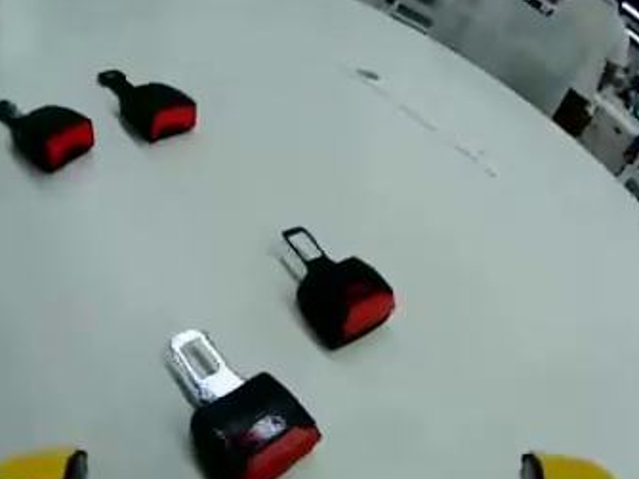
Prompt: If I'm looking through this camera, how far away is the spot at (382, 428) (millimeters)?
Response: Maybe 208 millimeters.

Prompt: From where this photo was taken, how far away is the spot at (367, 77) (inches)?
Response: I'd say 21.1 inches.

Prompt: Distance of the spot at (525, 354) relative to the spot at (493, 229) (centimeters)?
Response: Around 13.4 centimeters, point to point.

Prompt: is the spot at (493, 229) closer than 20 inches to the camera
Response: Yep.

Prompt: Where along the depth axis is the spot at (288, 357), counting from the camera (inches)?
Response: The spot at (288, 357) sits about 8.7 inches away.

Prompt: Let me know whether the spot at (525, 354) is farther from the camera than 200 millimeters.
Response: Yep.

